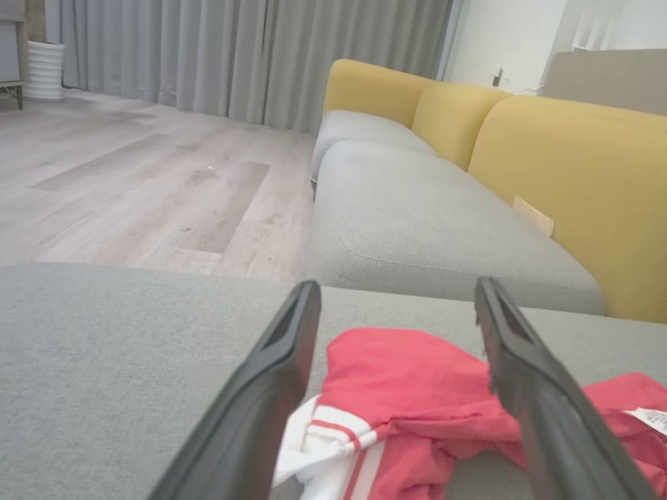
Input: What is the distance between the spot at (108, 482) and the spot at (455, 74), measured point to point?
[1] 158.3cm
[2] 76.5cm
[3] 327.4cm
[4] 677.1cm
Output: 3
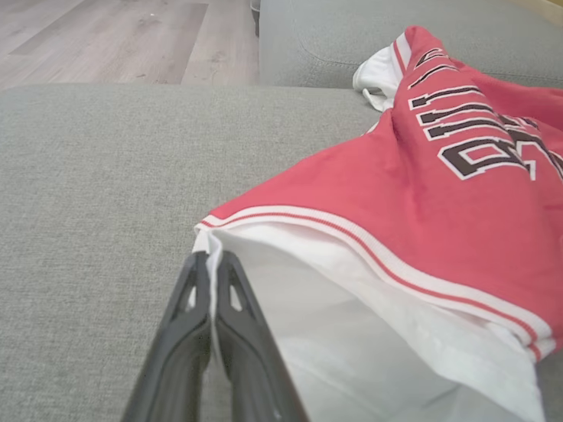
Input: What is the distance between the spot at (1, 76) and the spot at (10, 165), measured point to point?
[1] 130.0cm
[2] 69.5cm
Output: 1
